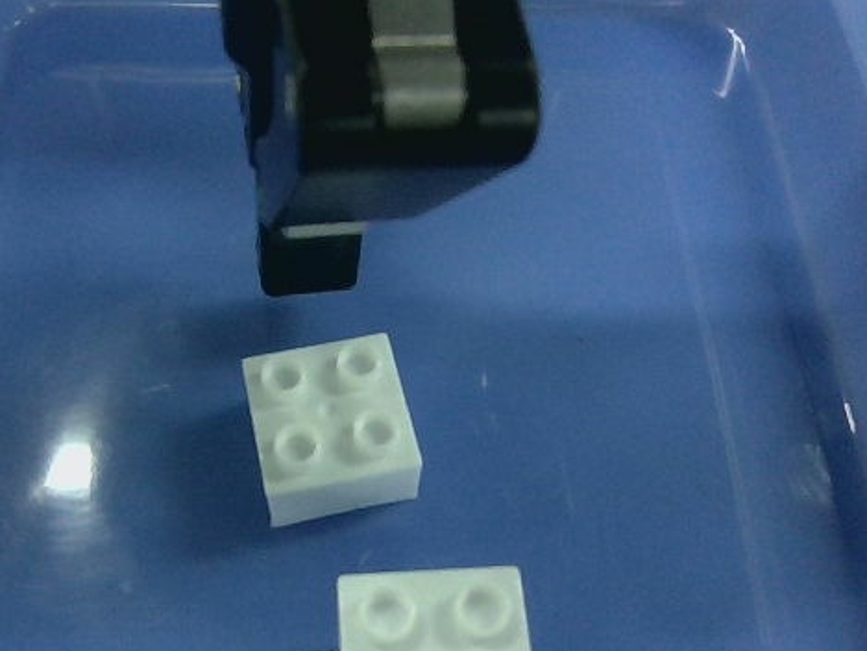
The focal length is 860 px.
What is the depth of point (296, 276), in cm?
18.9
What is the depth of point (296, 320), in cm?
21.1
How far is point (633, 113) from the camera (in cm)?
24.5
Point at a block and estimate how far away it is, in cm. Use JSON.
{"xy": [335, 433], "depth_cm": 17.6}
